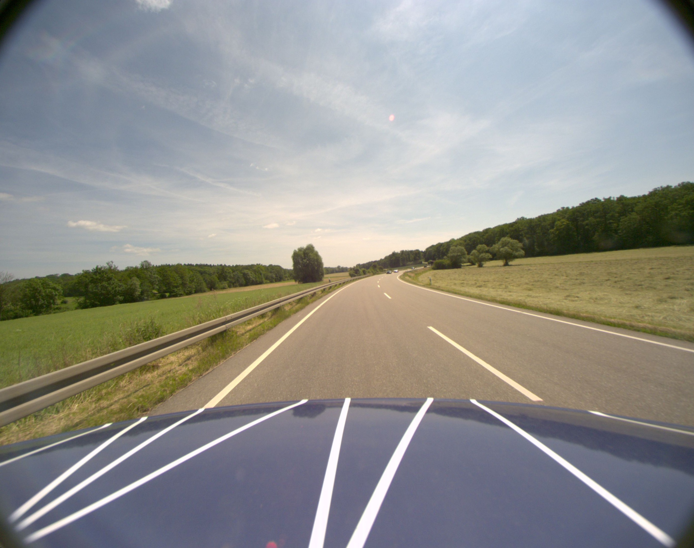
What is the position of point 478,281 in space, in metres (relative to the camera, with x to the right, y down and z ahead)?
(20.27, 0.74, 38.11)

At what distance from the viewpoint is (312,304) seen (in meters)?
13.6

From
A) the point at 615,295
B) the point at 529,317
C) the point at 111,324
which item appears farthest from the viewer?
the point at 111,324

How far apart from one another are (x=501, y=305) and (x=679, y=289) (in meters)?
15.4

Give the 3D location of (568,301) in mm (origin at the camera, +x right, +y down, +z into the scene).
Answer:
(13808, 1539, 15278)

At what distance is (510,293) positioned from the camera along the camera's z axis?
21.6 m

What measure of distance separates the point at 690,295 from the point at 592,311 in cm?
708

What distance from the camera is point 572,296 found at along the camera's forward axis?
16.6m

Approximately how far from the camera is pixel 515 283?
31220 millimetres

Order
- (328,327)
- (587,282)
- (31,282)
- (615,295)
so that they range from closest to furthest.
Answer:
(328,327) < (615,295) < (587,282) < (31,282)

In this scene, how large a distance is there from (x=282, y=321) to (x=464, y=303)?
8.97m

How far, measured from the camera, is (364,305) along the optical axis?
41.7ft

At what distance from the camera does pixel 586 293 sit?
1745 cm

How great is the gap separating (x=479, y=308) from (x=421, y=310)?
2542mm

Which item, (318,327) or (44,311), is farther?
(44,311)

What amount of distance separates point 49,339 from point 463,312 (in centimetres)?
2030

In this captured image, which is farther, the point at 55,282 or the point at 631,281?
the point at 55,282

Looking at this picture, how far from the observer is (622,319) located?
10.1m

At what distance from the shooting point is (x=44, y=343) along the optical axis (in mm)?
12089

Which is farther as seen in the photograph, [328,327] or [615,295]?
[615,295]

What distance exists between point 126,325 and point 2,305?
3385 inches

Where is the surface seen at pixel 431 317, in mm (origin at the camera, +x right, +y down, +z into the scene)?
(3041, 1481, 8941)

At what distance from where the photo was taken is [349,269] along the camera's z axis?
79076 millimetres
